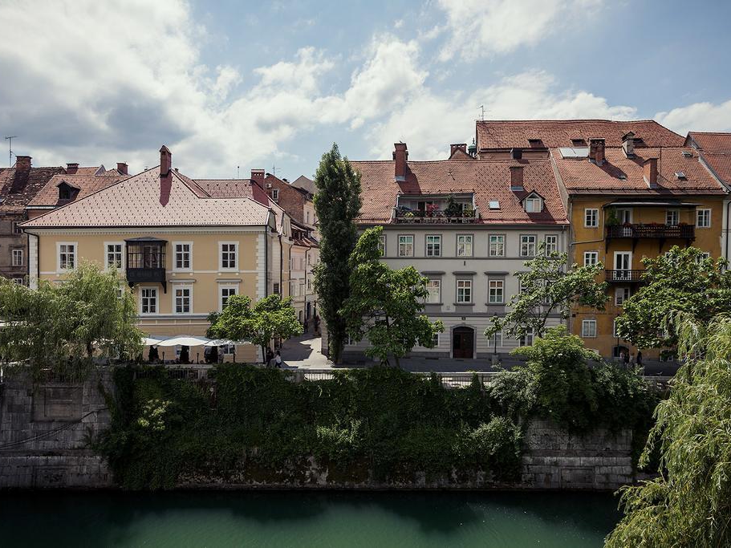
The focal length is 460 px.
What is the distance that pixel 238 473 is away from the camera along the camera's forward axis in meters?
17.3

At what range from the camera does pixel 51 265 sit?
24415 millimetres

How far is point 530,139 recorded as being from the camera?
36079 millimetres

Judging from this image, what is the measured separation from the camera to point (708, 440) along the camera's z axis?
7.51 meters

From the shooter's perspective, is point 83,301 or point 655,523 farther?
point 83,301

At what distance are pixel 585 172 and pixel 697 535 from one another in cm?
2318

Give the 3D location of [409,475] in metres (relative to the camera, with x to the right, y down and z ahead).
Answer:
(1.64, 7.48, 17.19)

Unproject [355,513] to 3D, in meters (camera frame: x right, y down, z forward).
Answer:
(-0.33, 8.30, 16.10)

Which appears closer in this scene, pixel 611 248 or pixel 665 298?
pixel 665 298

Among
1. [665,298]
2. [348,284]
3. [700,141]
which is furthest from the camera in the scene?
[700,141]

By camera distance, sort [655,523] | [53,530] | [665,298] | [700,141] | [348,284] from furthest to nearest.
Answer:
[700,141]
[348,284]
[665,298]
[53,530]
[655,523]

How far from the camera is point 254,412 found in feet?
60.3

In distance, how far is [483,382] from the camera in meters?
18.8

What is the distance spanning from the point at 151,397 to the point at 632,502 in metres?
16.5

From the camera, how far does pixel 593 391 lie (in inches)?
668

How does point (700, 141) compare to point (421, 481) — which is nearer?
point (421, 481)

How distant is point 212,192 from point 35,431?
2238 centimetres

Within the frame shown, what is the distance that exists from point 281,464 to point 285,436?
100cm

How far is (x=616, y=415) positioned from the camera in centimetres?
1727

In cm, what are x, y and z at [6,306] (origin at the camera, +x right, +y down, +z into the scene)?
(-1281, 117, 1677)

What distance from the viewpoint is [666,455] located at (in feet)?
28.8

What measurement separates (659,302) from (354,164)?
19253 mm

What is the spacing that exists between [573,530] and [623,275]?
15.2 metres
